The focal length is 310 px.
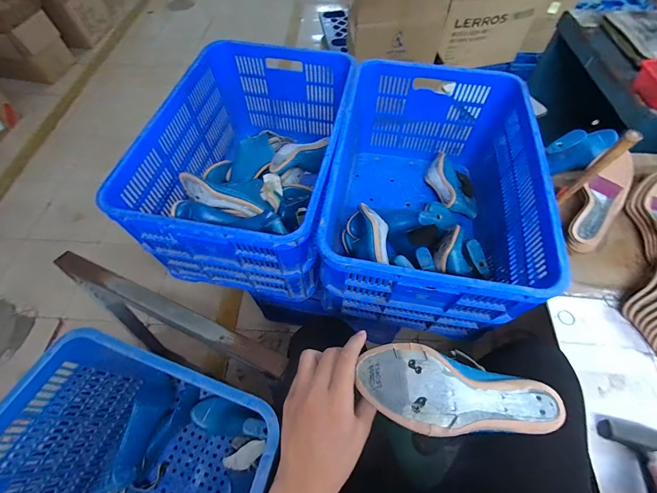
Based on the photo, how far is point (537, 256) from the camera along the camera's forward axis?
23.20 inches

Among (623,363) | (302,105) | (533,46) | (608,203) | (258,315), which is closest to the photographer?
(623,363)

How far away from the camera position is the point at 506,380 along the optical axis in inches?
13.92

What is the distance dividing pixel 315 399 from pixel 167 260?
23.36 inches

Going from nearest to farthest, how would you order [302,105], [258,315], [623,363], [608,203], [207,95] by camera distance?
[623,363] < [608,203] < [207,95] < [302,105] < [258,315]

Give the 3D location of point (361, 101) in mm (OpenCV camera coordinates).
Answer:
(100, -435, 925)

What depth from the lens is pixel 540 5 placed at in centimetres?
194.7

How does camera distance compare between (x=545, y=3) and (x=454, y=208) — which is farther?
(x=545, y=3)

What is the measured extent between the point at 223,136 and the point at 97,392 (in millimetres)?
786

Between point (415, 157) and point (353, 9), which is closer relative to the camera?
point (415, 157)

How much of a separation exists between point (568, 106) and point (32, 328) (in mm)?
2889

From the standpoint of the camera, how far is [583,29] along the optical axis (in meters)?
1.120

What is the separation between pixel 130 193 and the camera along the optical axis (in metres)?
0.662

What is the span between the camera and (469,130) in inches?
36.70

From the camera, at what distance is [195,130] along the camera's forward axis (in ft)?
2.840

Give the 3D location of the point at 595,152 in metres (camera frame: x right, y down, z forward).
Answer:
(0.708, -0.249, 0.816)

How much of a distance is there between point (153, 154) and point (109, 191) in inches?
6.33

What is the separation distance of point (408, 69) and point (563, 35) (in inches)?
31.68

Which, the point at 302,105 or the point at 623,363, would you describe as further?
the point at 302,105

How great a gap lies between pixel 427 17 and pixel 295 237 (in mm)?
1618

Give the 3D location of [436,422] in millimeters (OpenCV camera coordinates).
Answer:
(106, 174, 304)

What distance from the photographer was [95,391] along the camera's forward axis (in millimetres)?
645

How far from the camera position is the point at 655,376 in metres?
0.552
